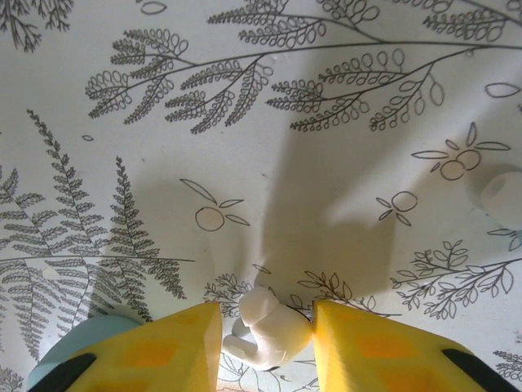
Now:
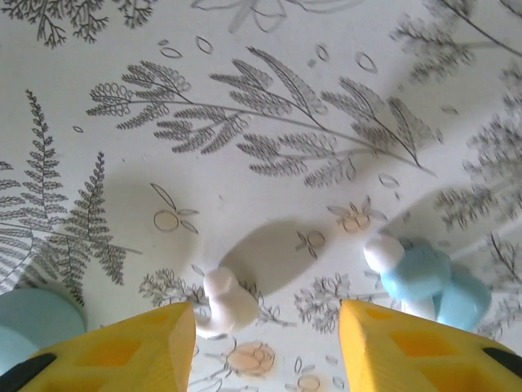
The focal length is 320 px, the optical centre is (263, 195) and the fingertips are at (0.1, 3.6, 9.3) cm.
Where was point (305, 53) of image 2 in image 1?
out of view
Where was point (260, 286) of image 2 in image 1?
[343, 275]
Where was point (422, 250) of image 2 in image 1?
out of view
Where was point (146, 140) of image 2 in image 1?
[159, 128]
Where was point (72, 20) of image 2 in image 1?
[39, 10]
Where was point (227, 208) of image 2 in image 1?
[276, 187]
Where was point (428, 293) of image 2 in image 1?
out of view
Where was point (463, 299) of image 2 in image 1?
out of view
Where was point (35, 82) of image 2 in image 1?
[31, 99]
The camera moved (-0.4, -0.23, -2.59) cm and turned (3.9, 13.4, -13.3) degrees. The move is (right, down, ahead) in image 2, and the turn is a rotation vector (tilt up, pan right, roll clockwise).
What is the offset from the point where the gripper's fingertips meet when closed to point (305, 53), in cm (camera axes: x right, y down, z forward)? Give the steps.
In image 1: out of view, so can't triangulate
Depth ≈ 9.3 cm
Right of the camera = (x − centre x) × depth / focal length = (305 − 263) × 9.3 / 320 = 1.2 cm
Down from the camera = (y − centre y) × depth / focal length = (53 − 195) × 9.3 / 320 = -4.1 cm
From the fingertips = (right, down, depth) − fingertips = (1.2, -4.1, 9.3) − (0.1, 3.6, 9.3) = (1.1, -7.7, 0.0) cm
If I closed now, would that point be between the fingertips? no
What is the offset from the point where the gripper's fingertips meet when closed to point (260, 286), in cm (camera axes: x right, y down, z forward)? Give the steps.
In image 1: (343, 275)
Lens distortion: small
With the camera's turn undone = (343, 275) rotated by (-3.9, -13.4, 13.3) degrees = (245, 304)
Shift in y = 304 − 286 = 18 px
Pixels from centre = 304 − 195 = 109 px
Depth = (focal length × move down − pixels from centre × move ahead) / shift = (320 × (-0.23) − 109 × (-2.59)) / 18 = (-73.6 − (-282.31)) / 18 = 208.71 / 18 = 11.6 cm
Right of the camera = (x − centre x) × depth / focal length = (260 − 263) × 11.6 / 320 = -0.1 cm
Down from the camera = (y − centre y) × depth / focal length = (286 − 195) × 11.6 / 320 = 3.3 cm
From the fingertips = (right, down, depth) − fingertips = (-0.1, 3.3, 11.6) − (0.1, 3.6, 9.3) = (-0.2, -0.3, 2.3) cm
If I closed now, would that point be between the fingertips? no
